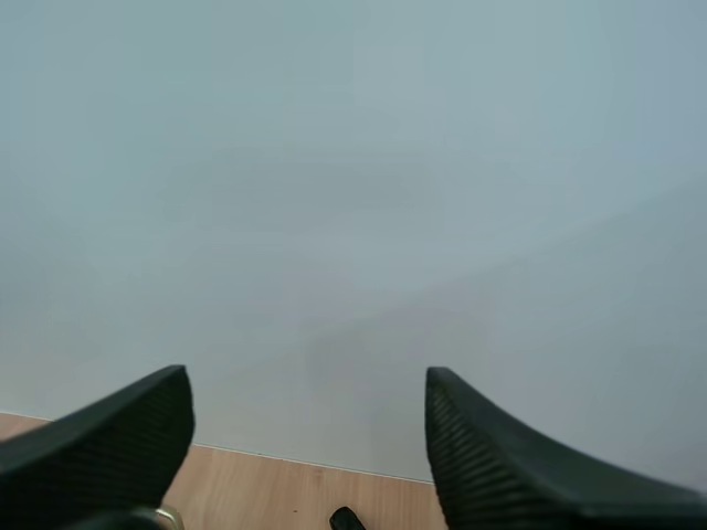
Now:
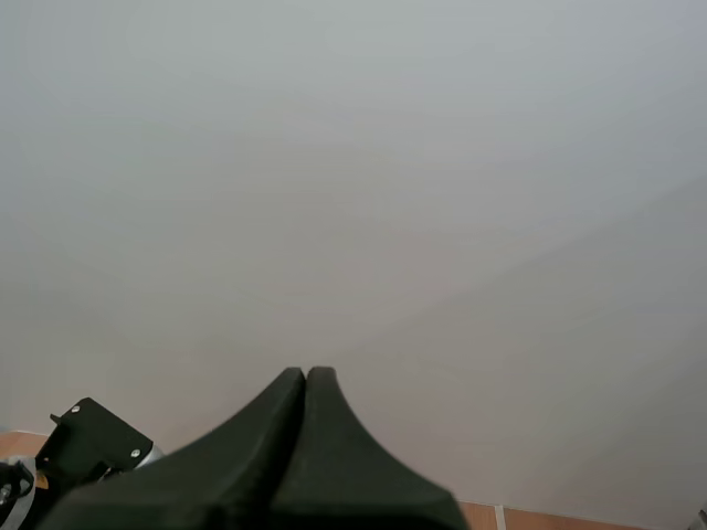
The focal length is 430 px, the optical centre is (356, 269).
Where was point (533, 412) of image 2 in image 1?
[637, 415]
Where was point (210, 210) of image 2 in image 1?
[55, 105]
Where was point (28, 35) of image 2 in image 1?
out of view
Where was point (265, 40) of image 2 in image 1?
out of view
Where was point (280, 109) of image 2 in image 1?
out of view
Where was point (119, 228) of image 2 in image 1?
out of view
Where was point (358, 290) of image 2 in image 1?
[351, 244]
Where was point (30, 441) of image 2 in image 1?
out of view
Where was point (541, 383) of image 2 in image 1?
[664, 382]
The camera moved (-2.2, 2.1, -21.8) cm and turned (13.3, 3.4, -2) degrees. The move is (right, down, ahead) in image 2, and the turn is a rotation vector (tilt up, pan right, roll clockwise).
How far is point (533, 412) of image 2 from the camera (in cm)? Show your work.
Same point in image 1: (637, 415)
Lens distortion: small
Corrected for the turn = (637, 415) rotated by (-13.3, -3.4, 2) degrees = (624, 540)
Shift in y = 540 - 412 = 128 px
Pixels from centre = 540 - 269 = 271 px
Depth = (focal length * move down - pixels from centre * move ahead) / shift = (430 * 2.1 - 271 * (-21.8)) / 128 = (903 - (-5907.8)) / 128 = 6810.8 / 128 = 53.2 cm
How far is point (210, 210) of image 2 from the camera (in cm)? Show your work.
Same point in image 1: (55, 105)
Lens distortion: small
Corrected for the turn = (55, 105) rotated by (-13.3, -3.4, 2) degrees = (40, 197)
Shift in x = 40 - 210 = -170 px
Pixels from centre = 40 - 356 = -316 px
Depth = (focal length * move right - pixels from centre * move ahead) / shift = (430 * (-2.2) - (-316) * (-21.8)) / (-170) = (-946 - 6888.8) / (-170) = -7834.8 / (-170) = 46.1 cm
